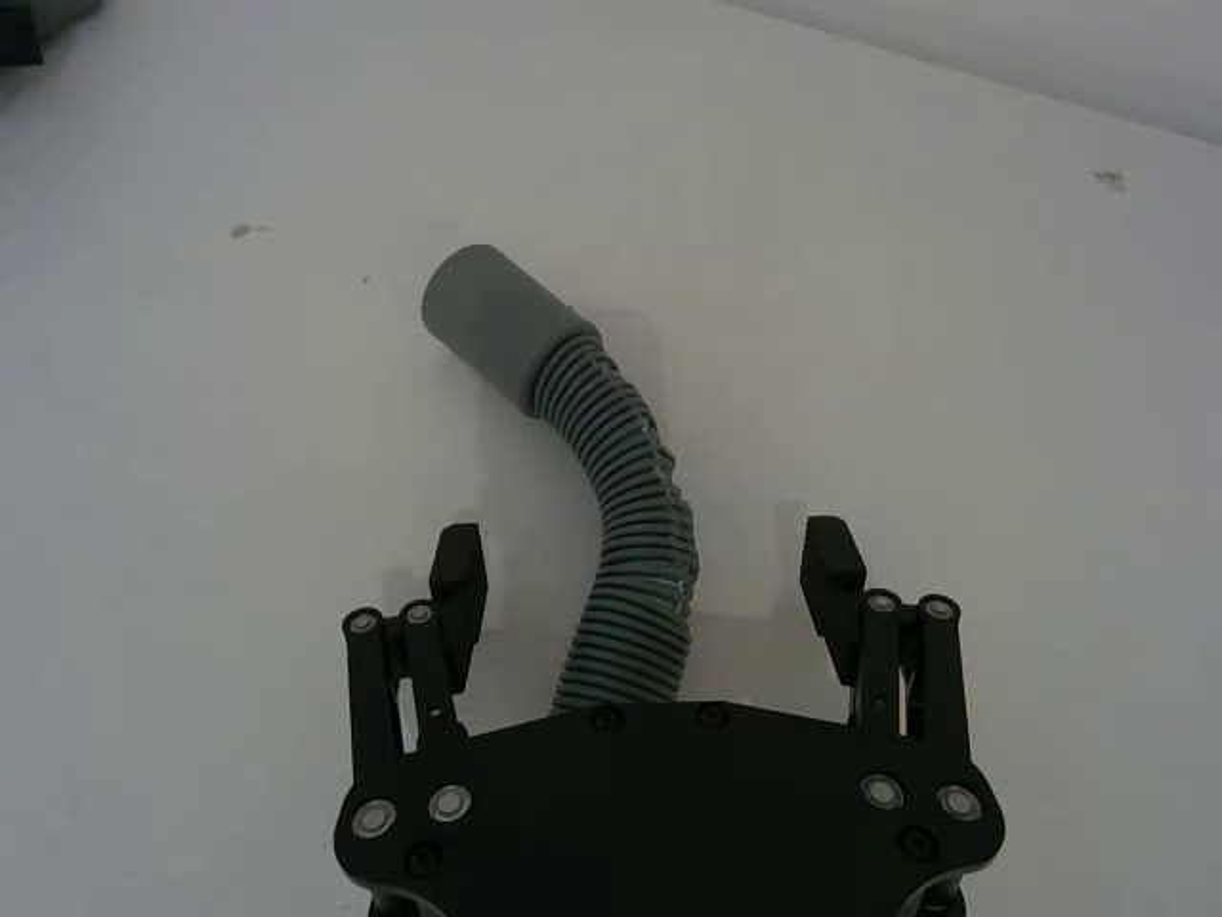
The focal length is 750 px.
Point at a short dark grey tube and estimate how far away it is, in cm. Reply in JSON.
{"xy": [485, 306], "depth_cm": 18.5}
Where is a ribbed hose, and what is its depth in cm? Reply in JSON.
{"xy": [631, 644], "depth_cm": 15.8}
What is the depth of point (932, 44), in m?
0.29
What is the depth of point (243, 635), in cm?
18.4
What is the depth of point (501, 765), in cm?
10.8
